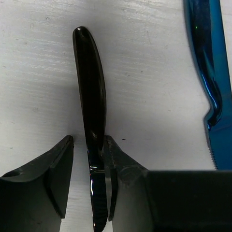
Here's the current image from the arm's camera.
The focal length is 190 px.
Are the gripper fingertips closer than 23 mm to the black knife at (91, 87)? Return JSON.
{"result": false}
